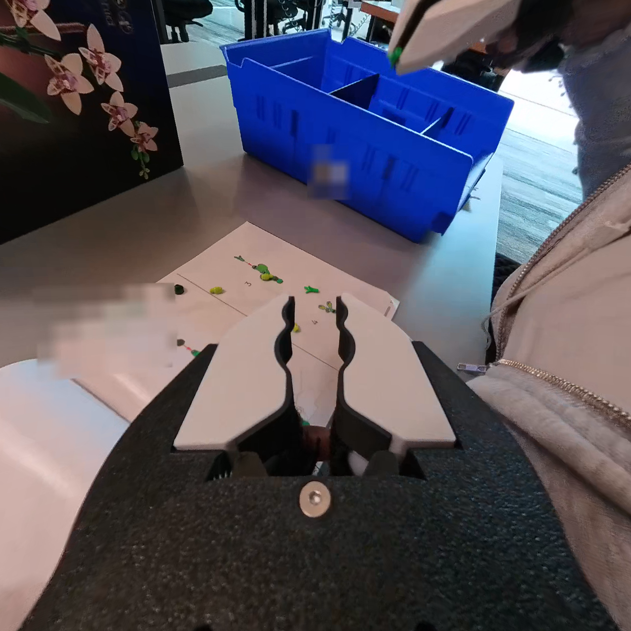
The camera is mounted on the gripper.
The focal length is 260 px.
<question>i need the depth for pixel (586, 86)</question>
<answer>It's 19.1 centimeters away.</answer>
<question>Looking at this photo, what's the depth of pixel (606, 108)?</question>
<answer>The camera is 19.2 centimeters from pixel (606, 108).</answer>
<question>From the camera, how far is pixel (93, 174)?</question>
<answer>Roughly 23.6 centimeters from the viewpoint.</answer>
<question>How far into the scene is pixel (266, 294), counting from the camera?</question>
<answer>I'd say 22.5 centimeters.</answer>
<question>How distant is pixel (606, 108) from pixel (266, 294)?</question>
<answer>Somewhere around 28.7 centimeters.</answer>
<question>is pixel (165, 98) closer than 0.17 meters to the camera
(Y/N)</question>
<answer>N</answer>
